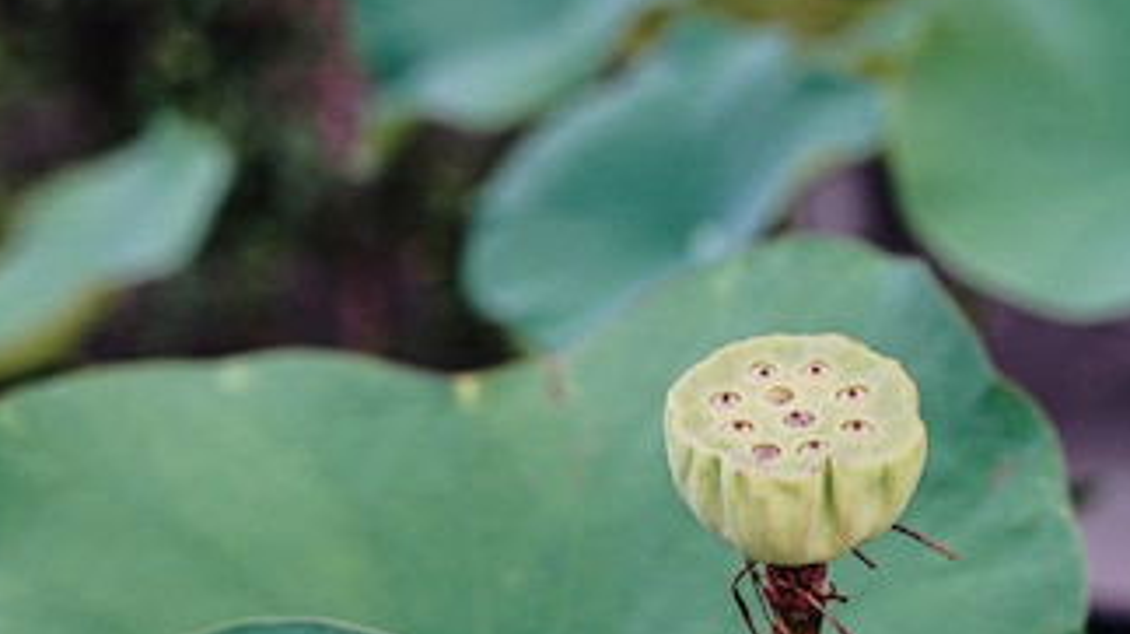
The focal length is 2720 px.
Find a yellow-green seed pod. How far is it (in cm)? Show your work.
Pixel: (795, 446)
Edges: (666, 439), (925, 450)
Size in pixels = √((925 - 666)² + (450 - 439)²) = 259 px
True size ≈ 6.0 cm
Depth = focal length × true size / size in pixels = 2720 × 6.0 / 259 = 63.0 cm
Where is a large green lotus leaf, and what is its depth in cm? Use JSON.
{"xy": [467, 579], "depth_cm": 90.6}
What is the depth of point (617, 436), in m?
0.915
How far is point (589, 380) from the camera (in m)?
0.932
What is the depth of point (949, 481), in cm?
86.4
